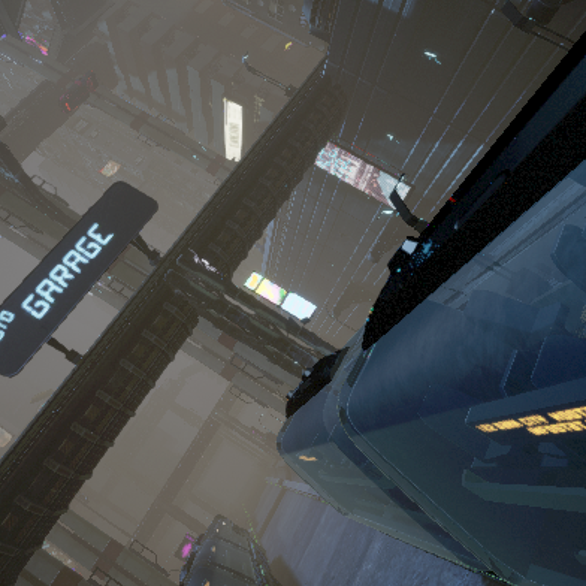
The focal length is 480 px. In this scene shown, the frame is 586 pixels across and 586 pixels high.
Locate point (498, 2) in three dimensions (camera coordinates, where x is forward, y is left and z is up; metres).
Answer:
(16.98, -7.61, 10.80)

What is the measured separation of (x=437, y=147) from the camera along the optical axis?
24.4 meters

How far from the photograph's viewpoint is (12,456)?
653 inches

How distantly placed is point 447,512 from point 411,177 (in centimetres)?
2406

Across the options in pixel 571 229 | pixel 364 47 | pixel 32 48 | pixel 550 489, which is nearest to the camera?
pixel 550 489

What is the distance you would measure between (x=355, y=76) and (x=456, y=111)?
529 centimetres

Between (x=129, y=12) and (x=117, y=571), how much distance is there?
172 feet

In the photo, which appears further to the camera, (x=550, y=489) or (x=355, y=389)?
(x=355, y=389)

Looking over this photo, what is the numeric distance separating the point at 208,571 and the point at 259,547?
54.3 ft

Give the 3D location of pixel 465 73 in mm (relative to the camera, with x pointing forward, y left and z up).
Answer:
(20087, -7479, 9530)

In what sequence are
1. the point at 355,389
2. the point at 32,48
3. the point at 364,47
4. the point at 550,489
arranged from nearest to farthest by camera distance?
the point at 550,489 < the point at 355,389 < the point at 364,47 < the point at 32,48

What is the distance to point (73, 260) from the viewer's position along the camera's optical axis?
55.3ft

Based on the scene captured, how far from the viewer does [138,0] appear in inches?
1978

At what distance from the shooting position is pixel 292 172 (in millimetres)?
22685

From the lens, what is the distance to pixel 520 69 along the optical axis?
1869 centimetres

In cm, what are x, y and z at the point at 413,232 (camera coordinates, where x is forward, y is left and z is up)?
(3075, -779, 402)

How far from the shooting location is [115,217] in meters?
17.6

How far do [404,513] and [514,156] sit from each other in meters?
8.01

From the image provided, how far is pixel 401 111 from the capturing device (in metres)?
23.9

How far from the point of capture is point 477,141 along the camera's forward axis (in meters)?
22.8

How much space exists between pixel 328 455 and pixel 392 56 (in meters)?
18.2

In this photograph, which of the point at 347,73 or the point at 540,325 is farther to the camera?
the point at 347,73
